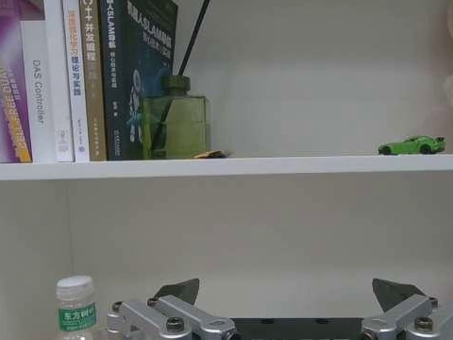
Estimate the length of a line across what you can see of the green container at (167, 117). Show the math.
True size ≈ 9.0 cm
Edge pixels: (142, 118), (207, 116)
Size in the image = sqrt((207 - 142)^2 + (118 - 116)^2) = 65 px
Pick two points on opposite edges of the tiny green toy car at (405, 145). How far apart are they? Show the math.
True size ≈ 7.5 cm
Edge pixels: (382, 145), (444, 145)
Size in the image = 444 - 382 = 62 px
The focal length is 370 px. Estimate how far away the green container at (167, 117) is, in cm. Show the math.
Distance = focal length * true size / size in the image = 370 * 9.0 / 65 = 51.2 cm
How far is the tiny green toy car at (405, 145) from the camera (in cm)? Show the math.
Distance = focal length * true size / size in the image = 370 * 7.5 / 62 = 44.8 cm
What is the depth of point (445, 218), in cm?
69.2
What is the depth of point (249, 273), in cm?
67.6
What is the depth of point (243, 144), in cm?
65.1
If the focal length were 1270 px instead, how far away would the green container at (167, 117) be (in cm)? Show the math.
Distance = focal length * true size / size in the image = 1270 * 9.0 / 65 = 175.8 cm
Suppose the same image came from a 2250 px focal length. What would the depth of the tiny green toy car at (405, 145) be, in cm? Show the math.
Distance = focal length * true size / size in the image = 2250 * 7.5 / 62 = 272.2 cm
